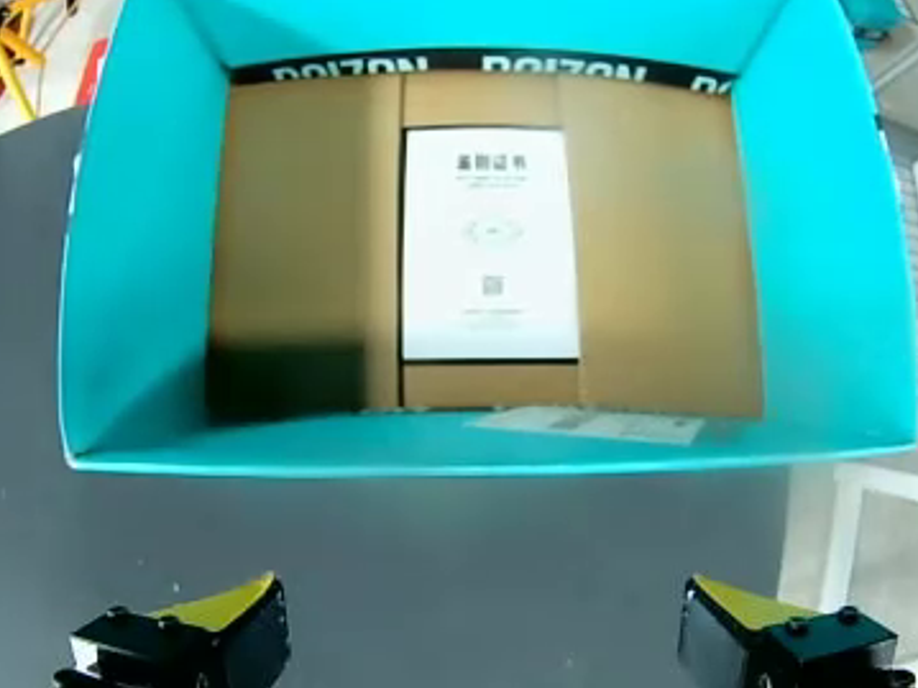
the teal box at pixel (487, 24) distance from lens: 29cm
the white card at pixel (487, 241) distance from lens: 34cm
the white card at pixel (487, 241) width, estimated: 11cm
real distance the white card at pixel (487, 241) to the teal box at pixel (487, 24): 15cm
